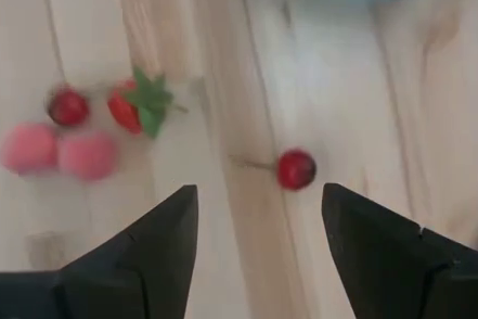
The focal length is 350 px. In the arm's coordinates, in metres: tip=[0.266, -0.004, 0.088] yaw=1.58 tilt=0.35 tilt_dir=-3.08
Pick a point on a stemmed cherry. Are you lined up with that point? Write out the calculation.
Stemmed cherry: at (297, 169)
Spot straight below the gripper: (247, 165)
Offset right in the picture ≈ 0.028 m
Offset up in the picture ≈ 0.000 m
Picture right, in the arm's axes = (cos(yaw), sin(yaw)) = (cos(1.58), sin(1.58)) = (-0.009, 1.000)
Picture up, in the arm's axes = (-sin(yaw), cos(yaw)) = (-1.000, -0.009)
Move = offset right · picture right + offset up · picture up = 0.028 · (-0.009, 1.000) + 0.000 · (-1.000, -0.009) = (0.000, 0.028) m
New position = tip + move = (0.266, -0.004) + (0.000, 0.028) = (0.266, 0.024) m
Length of the move = √(0.000² + 0.028²) = 0.028 m
Lined up (within 0.02 m)? 0.028 ≥ 0.02, so no
